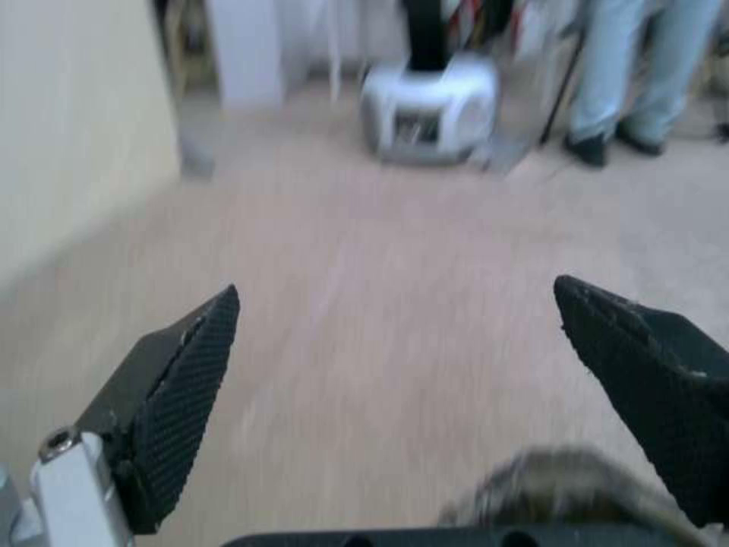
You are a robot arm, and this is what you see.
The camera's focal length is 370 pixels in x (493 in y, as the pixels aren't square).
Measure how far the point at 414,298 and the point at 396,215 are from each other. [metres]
0.33

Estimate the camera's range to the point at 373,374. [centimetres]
68

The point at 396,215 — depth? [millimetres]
1119

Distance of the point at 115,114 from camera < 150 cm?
yep

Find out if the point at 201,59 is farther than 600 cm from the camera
nope

